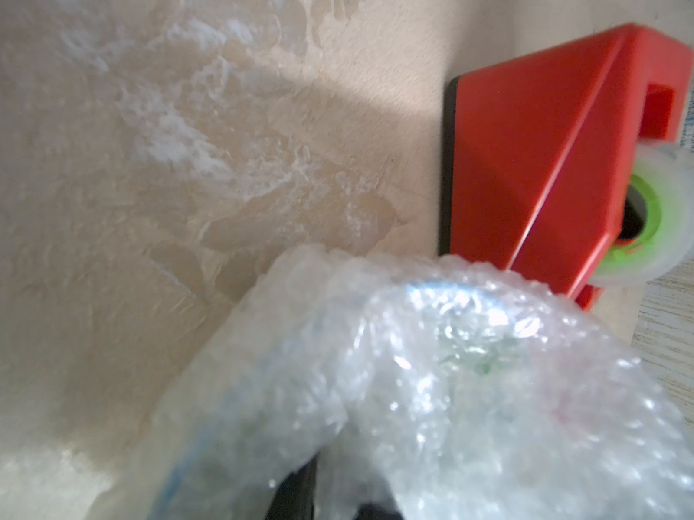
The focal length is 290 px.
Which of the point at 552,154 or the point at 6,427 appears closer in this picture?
the point at 6,427

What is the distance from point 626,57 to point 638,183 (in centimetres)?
4.8

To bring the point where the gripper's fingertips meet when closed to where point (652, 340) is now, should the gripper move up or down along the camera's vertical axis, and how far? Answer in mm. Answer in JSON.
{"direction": "down", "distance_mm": 72}

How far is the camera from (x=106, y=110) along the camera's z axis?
0.236 feet

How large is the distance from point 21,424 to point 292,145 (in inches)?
4.28

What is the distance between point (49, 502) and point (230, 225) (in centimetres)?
9.5

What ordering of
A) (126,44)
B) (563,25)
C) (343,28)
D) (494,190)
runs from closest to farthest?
(126,44), (343,28), (494,190), (563,25)

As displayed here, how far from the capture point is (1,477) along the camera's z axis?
0.260ft

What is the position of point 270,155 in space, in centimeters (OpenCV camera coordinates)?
(-2.6, -3.3, 9.6)

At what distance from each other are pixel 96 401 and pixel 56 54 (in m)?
0.088

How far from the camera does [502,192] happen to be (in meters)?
0.122

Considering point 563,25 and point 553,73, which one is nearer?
point 553,73

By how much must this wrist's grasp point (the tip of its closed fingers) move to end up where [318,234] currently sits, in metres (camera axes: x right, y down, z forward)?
(-0.009, -0.058, 0.016)

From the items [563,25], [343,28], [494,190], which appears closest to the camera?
[343,28]

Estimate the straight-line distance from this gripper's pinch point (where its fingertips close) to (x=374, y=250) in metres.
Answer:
0.063

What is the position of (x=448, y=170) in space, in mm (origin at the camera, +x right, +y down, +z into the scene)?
(48, -40, 140)

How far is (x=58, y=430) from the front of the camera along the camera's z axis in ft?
0.274

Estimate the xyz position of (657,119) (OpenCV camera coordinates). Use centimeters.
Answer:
(12.3, -5.2, 11.8)

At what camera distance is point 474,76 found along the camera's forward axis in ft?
0.402

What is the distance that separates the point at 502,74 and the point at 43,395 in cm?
18.4

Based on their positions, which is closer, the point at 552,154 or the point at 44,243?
the point at 44,243

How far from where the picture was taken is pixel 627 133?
99mm

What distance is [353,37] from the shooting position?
0.101 meters

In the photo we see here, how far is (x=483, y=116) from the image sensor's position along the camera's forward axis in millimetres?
123

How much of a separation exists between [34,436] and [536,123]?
0.189 m

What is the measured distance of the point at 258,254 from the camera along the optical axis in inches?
4.01

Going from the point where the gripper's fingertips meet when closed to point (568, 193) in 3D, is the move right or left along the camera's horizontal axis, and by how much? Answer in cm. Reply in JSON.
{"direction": "right", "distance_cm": 8.4}
